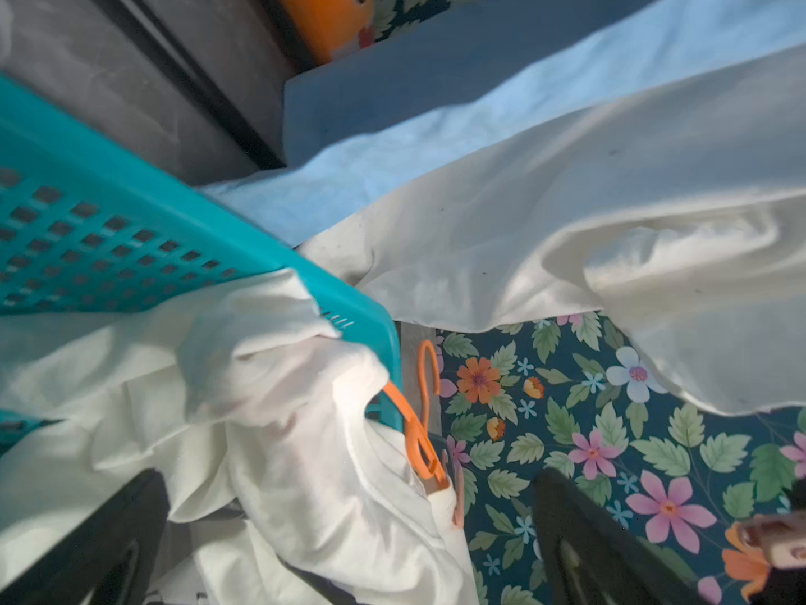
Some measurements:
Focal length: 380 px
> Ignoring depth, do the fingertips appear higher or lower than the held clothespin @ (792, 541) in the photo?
higher
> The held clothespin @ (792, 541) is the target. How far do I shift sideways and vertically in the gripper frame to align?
27.7 cm right, then 16.0 cm down
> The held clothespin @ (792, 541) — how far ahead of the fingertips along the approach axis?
around 7.9 cm
